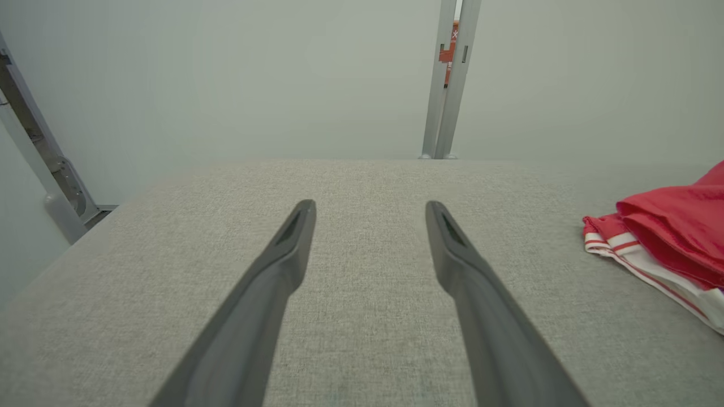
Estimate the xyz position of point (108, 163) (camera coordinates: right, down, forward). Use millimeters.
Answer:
(-704, -87, 737)

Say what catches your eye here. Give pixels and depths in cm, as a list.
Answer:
- metal post [454, 81]: 64.4 cm

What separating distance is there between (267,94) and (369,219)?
509mm

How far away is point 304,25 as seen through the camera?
574 millimetres

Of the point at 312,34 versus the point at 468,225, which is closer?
the point at 468,225

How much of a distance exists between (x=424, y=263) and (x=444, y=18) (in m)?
0.563

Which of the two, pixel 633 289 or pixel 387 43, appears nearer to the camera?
pixel 633 289

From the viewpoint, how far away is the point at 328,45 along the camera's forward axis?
1.957ft

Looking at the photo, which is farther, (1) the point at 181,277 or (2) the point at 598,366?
(1) the point at 181,277

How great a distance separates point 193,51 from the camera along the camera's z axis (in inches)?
23.45

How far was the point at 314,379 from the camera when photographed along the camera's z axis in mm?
163

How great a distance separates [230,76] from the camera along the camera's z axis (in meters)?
0.625

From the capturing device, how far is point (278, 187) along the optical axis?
1.115 feet

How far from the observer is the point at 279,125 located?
2.267 ft

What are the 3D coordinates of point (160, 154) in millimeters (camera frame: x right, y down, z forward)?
(-543, -108, 727)

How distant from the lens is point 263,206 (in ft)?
1.007

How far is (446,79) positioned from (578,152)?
0.441 meters

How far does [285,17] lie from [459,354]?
654 millimetres
